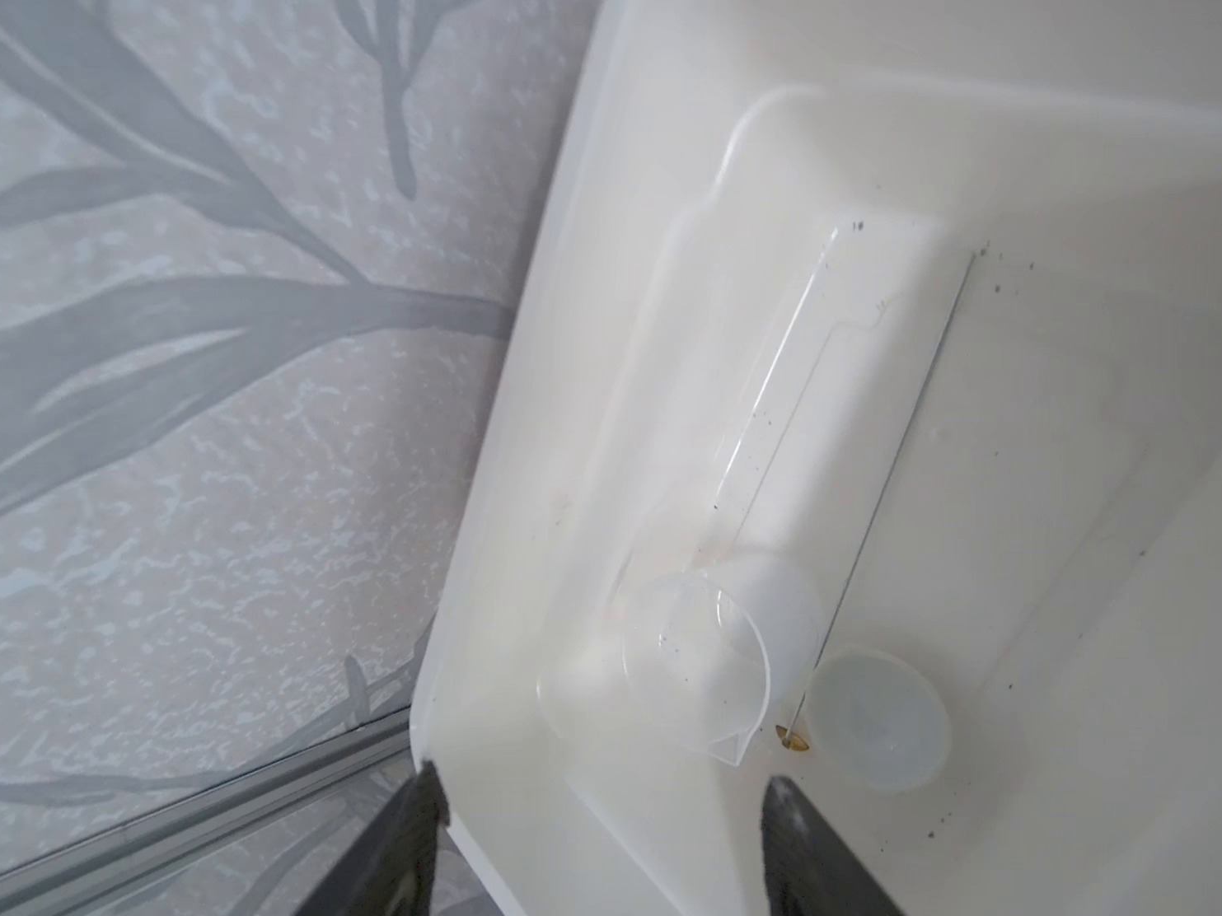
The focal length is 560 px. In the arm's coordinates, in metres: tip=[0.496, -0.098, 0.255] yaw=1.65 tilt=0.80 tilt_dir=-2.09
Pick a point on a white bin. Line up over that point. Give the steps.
White bin: at (725, 352)
Where the gripper would land: (907, 578)
Offset right in the image ~ -0.073 m
Offset up in the image ~ 0.107 m
Image right, in the arm's axes = (cos(yaw), sin(yaw)) = (cos(1.65), sin(1.65)) = (-0.079, 0.997)
Image up, in the arm's axes = (-sin(yaw), cos(yaw)) = (-0.997, -0.079)
Move = offset right * image right + offset up * image up = -0.073 * (-0.079, 0.997) + 0.107 * (-0.997, -0.079) = (-0.101, -0.081) m
Goal = tip + move = (0.496, -0.098) + (-0.101, -0.081) = (0.395, -0.179) m
Distance to move = sqrt((-0.101)**2 + (-0.081)**2) = 0.129 m
Already lined up (within 0.02 m)? 0.129 >= 0.02, so no
